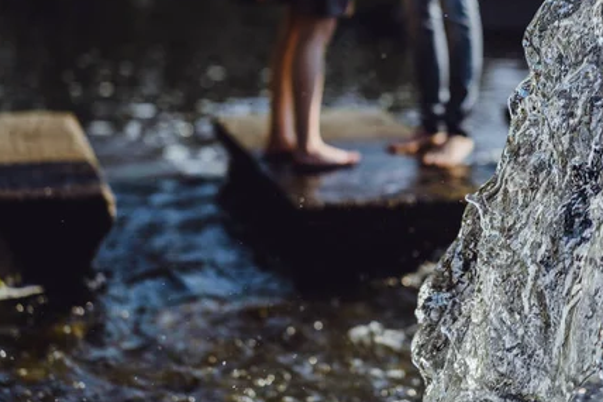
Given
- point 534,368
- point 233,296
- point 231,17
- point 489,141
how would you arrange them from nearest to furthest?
1. point 534,368
2. point 233,296
3. point 489,141
4. point 231,17

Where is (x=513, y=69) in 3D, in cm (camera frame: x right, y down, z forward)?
(139, -86, 779)

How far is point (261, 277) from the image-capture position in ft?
12.5

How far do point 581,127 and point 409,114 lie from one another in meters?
3.52

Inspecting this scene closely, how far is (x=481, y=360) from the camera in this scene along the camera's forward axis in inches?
106

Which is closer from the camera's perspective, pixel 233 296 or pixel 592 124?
pixel 592 124

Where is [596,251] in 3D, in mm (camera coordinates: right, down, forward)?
(654, 113, 2643)

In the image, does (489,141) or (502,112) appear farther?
(502,112)

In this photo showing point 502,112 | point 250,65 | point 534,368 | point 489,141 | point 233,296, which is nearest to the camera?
point 534,368

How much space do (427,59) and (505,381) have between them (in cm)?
179

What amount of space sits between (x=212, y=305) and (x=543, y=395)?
130 centimetres

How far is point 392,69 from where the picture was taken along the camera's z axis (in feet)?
24.9

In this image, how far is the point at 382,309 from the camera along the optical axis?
11.8 ft

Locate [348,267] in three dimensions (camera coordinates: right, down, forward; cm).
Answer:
(15, 21, 385)

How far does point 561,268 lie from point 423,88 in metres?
1.61

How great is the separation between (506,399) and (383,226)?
49.6 inches

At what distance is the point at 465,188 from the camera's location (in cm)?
381

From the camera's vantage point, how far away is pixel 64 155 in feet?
12.8

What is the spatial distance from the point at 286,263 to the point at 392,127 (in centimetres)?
98

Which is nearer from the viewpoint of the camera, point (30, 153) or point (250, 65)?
point (30, 153)

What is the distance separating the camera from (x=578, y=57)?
2885mm

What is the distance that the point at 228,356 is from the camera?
10.6 ft

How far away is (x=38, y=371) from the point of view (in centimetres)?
306
